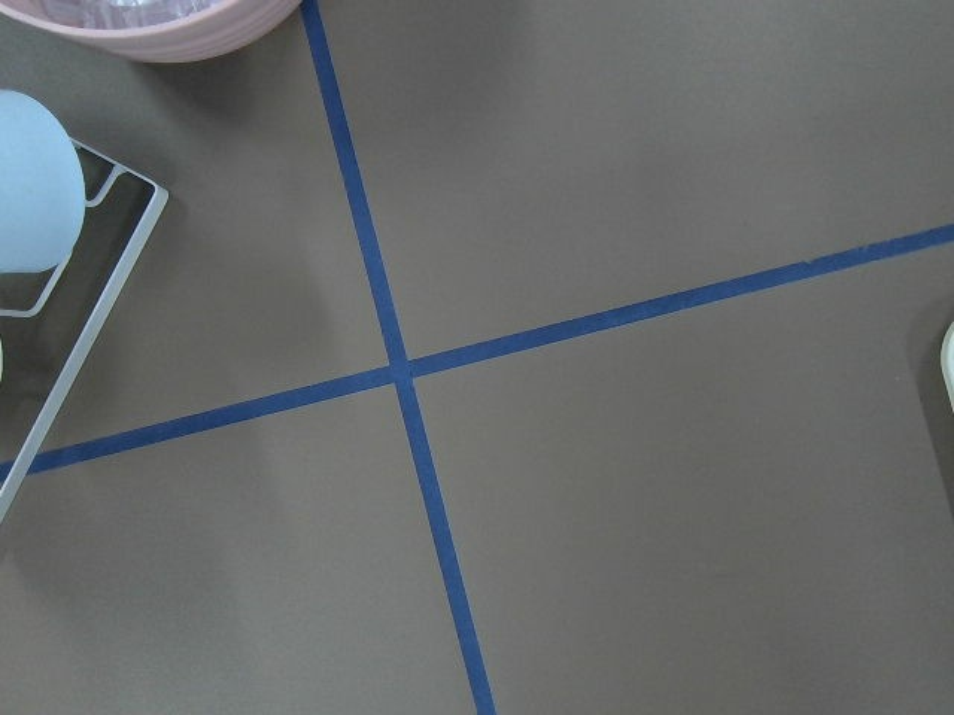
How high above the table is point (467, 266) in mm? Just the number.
0
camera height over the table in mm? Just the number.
384
